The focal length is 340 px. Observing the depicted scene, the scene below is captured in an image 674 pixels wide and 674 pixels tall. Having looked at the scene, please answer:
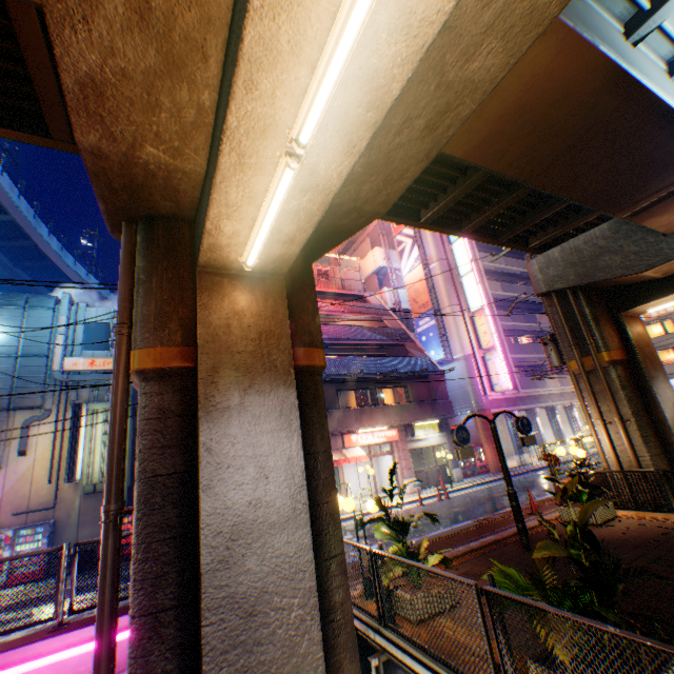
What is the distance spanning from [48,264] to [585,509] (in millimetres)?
44176

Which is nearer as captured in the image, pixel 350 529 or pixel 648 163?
pixel 648 163

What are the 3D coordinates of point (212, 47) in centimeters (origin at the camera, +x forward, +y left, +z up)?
(323, 120, 277)

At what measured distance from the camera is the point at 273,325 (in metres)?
5.84

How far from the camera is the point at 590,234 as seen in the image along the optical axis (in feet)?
38.3

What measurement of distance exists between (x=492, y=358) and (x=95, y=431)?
26.7 meters

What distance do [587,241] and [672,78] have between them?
5889 mm

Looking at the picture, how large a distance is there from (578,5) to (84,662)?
12889 millimetres

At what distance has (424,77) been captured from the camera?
3783 millimetres

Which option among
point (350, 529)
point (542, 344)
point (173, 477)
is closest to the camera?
point (173, 477)

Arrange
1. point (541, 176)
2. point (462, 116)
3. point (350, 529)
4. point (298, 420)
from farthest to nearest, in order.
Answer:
1. point (350, 529)
2. point (541, 176)
3. point (298, 420)
4. point (462, 116)

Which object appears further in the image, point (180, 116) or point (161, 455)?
point (161, 455)

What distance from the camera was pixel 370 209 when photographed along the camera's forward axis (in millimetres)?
5762

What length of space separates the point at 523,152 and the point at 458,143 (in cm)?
139

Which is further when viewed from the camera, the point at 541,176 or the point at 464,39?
the point at 541,176

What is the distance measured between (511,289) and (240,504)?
35.0 m

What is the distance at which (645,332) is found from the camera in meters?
12.5

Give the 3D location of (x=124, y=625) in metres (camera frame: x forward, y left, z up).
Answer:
(5.93, 3.73, -5.07)

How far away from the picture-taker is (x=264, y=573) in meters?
4.52

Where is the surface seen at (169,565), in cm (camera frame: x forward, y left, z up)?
(441, 220, -298)

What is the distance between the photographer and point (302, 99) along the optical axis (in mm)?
3193

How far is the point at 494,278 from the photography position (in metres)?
35.2

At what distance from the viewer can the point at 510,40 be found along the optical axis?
355 centimetres
